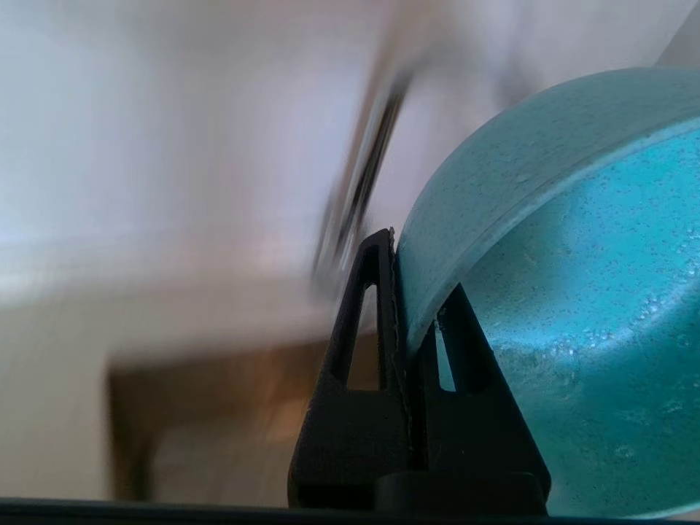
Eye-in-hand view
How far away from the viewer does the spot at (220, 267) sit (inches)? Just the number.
21.6
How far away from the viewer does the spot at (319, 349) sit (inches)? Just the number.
22.1
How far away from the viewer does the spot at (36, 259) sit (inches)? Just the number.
17.8
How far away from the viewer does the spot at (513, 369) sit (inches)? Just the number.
6.2
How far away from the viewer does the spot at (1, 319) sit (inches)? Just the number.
18.7
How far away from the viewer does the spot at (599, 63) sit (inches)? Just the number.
21.8
